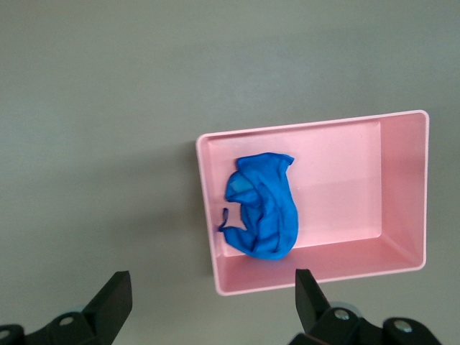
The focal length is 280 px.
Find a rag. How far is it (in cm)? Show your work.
Position in the image: (264, 204)
Edge pixels: (254, 257), (271, 152)
Size in the image = √((271 - 254)² + (257 - 152)²) = 106 px
Actual size ≈ 18.4 cm
Depth = focal length × actual size / size in the image = 280 × 18.4 / 106 = 48.6 cm
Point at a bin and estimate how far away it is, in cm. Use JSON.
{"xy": [402, 143], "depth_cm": 43.4}
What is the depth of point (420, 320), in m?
0.561
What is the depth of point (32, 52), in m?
0.434
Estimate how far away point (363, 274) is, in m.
0.428
